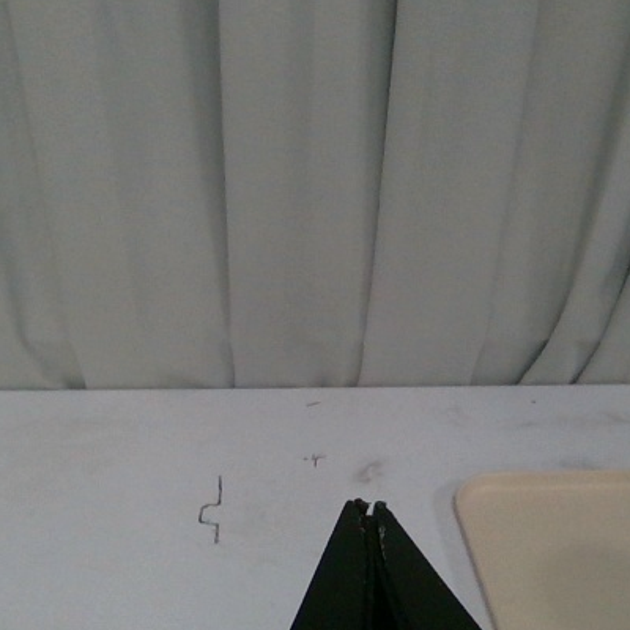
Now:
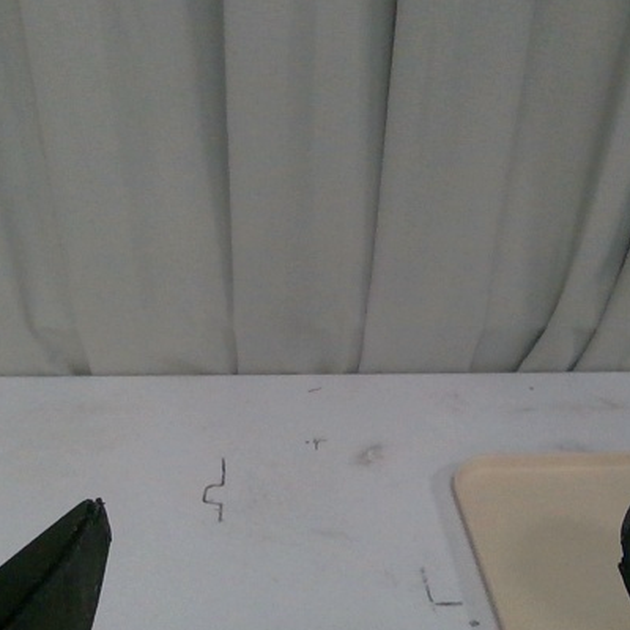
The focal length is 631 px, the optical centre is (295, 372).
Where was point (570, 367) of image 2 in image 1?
[573, 380]
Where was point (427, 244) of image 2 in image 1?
[428, 257]
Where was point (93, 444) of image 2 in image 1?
[87, 462]
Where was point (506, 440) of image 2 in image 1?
[509, 456]
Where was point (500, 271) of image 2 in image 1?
[501, 284]
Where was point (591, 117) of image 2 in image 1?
[595, 127]
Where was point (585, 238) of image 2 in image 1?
[588, 250]
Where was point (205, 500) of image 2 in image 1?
[201, 520]
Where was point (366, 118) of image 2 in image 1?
[365, 129]
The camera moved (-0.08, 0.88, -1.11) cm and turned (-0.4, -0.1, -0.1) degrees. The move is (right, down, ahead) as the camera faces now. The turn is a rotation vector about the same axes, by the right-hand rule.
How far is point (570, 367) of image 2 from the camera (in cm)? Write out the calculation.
In image 1: (573, 380)
Lens distortion: small
Corrected for the turn = (573, 380) rotated by (0.4, 0.1, 0.1) degrees = (574, 376)
Parallax in y = 376 - 367 = 9 px, too small to triangulate
Estimated depth ~ 62.9 cm
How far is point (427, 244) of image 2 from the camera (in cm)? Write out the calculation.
In image 1: (428, 257)
Lens distortion: small
Corrected for the turn = (428, 257) rotated by (0.4, 0.1, 0.1) degrees = (430, 253)
Parallax in y = 253 - 244 = 9 px, too small to triangulate
Estimated depth ~ 52.1 cm
